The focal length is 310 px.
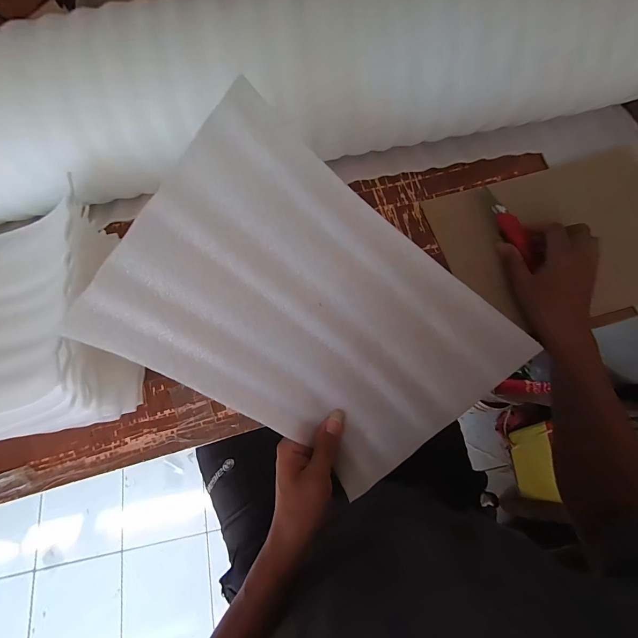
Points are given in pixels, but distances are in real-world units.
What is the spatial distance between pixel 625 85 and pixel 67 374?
804mm

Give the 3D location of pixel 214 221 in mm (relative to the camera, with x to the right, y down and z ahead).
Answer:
(-87, -80, 246)

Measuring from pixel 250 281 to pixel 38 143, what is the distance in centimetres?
30.3

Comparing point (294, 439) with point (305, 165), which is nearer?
point (305, 165)

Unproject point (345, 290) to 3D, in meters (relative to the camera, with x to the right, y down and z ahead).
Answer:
(0.024, -0.028, 0.300)

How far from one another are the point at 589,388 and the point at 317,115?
473 mm

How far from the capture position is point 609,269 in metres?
0.636

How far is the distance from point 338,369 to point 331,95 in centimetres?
31.7

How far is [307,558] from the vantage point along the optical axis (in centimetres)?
28.7

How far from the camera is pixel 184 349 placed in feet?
0.877

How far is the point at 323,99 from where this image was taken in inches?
14.10

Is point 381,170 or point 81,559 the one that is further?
point 81,559

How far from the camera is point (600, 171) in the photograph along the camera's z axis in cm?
55.0

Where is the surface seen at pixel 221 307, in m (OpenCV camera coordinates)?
(-0.090, -0.011, 0.274)

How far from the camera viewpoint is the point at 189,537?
1.218 metres

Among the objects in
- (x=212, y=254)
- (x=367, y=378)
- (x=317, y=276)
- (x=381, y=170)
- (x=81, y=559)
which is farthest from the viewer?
(x=81, y=559)

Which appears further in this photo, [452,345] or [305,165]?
[452,345]

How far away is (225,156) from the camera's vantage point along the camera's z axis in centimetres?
23.4

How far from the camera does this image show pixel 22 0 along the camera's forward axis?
63.0 cm

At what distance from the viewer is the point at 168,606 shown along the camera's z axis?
1.137m

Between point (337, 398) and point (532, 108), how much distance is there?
1.649 feet

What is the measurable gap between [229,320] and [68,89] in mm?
313

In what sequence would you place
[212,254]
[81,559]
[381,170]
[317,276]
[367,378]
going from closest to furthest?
[212,254] < [317,276] < [367,378] < [381,170] < [81,559]
